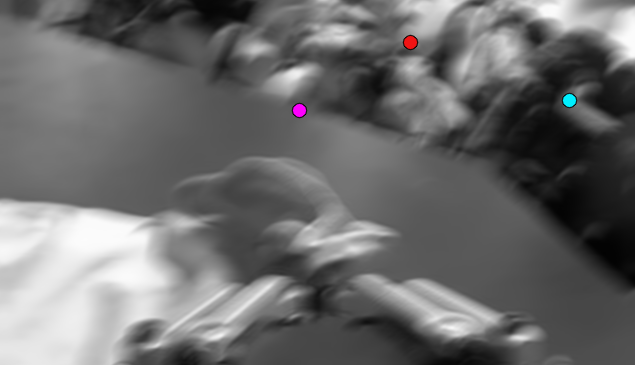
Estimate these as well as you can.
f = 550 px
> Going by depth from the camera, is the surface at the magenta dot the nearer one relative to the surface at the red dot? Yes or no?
yes
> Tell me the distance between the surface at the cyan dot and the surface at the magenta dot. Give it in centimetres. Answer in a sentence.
My estimate is 250.2 cm.
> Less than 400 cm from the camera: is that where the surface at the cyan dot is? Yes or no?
yes
